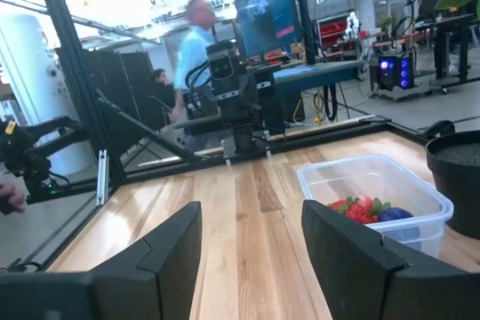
1. Does the black plant pot located at <474, 185> lie on the left-hand or right-hand side of the gripper?
My answer: right.
2. how far forward along the tool axis is the black plant pot located at <474, 185> relative to the finger tips
(Unit: centimetres)
Around 17.7 cm to go.
